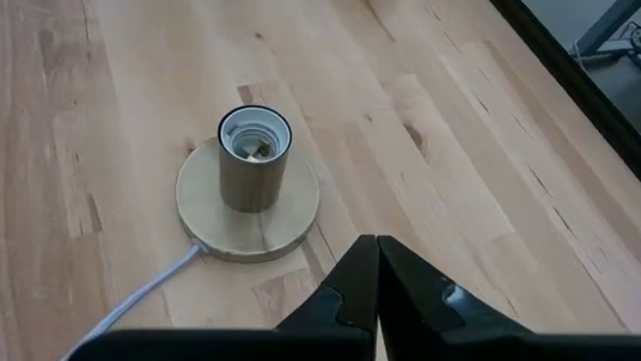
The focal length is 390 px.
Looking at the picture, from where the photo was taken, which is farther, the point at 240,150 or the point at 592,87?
the point at 592,87

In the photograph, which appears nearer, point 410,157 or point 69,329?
point 69,329

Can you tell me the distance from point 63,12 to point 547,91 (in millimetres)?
463

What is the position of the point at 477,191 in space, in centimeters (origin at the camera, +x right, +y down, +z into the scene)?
(13.1, 1.0, 31.4)

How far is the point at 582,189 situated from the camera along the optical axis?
0.343 metres

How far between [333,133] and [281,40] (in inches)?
4.32

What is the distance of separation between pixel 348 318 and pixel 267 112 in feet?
0.585

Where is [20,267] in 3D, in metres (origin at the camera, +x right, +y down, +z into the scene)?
(-0.165, 0.048, 0.219)

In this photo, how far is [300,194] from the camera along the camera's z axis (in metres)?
0.275

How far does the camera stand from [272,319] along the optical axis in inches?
9.13

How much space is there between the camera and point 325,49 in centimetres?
36.1

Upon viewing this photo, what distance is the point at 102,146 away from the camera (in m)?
0.266

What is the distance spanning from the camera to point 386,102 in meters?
0.344

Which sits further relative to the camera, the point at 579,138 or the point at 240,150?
the point at 579,138

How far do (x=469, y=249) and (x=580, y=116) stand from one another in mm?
234

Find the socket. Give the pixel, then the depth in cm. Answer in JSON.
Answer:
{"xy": [252, 175], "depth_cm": 22.3}

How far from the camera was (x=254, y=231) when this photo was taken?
251mm

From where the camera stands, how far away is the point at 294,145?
0.978 feet
